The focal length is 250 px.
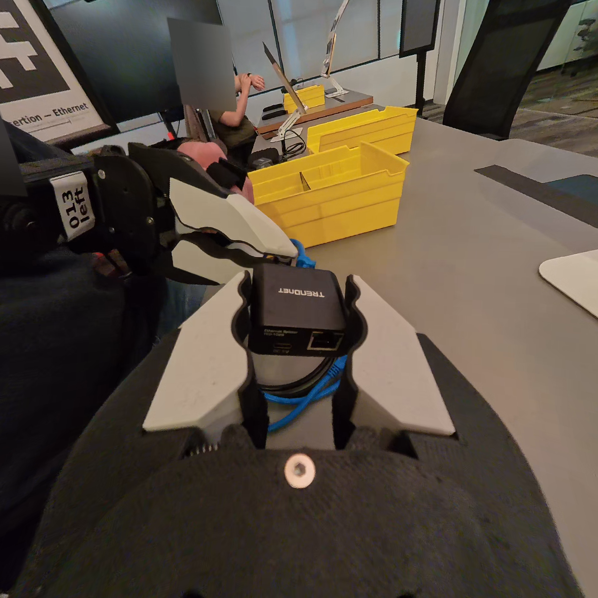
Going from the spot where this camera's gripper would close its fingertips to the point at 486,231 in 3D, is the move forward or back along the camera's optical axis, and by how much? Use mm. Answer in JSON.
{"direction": "forward", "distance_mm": 235}

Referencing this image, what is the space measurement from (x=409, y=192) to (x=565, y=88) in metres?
4.85

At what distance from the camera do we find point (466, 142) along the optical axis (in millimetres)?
700

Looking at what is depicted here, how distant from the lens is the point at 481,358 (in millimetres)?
244

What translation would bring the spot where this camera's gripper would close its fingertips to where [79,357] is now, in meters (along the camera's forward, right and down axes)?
(0.098, -0.219, 0.074)

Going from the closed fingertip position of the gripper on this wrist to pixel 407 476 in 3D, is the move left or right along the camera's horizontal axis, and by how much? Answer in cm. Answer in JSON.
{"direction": "right", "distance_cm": 2.1}

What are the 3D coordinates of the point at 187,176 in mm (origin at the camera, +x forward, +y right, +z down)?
(157, -70, -77)

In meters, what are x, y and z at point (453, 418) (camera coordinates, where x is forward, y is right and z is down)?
(0.063, 0.039, 0.030)

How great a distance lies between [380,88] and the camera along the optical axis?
4.17m

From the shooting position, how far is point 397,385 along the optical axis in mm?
72

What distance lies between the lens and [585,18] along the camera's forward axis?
3.42 metres

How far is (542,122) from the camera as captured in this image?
2.60 meters

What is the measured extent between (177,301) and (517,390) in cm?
45.1

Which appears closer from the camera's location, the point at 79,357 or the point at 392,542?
the point at 392,542

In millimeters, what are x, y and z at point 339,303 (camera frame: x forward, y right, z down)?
(133, 21, 2)

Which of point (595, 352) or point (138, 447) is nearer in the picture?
point (138, 447)

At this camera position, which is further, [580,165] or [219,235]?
[580,165]

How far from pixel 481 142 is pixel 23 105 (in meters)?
1.04

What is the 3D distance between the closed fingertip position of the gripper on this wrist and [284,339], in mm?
47

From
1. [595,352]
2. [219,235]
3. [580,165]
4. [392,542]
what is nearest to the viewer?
[392,542]

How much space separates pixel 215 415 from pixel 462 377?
7.1 cm

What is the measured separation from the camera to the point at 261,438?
227 mm

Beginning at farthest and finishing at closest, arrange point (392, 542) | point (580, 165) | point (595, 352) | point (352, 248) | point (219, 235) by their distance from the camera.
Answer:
1. point (580, 165)
2. point (352, 248)
3. point (595, 352)
4. point (219, 235)
5. point (392, 542)

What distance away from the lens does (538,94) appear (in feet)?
10.93

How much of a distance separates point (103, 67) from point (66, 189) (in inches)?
157.56

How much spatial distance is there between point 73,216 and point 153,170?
0.202 feet

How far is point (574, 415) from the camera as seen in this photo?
196 millimetres
